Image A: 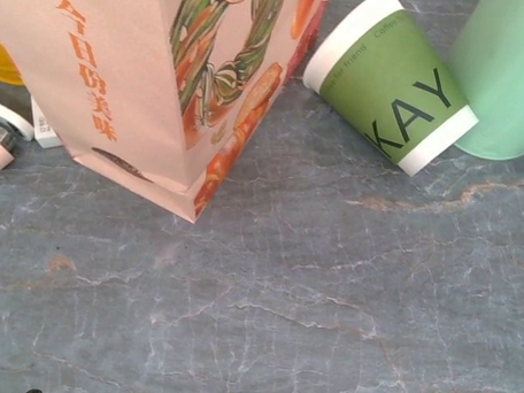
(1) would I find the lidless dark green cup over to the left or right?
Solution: right
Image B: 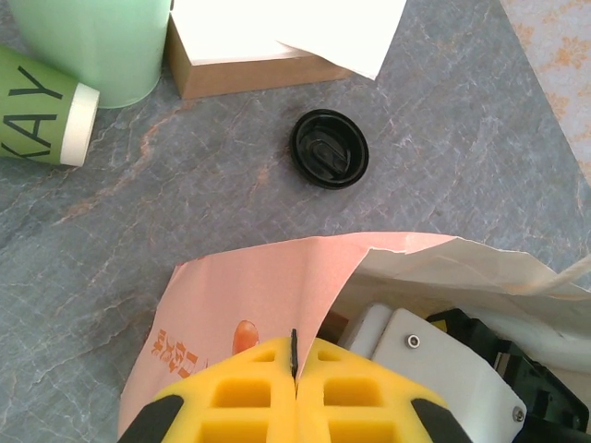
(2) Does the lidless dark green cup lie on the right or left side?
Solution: left
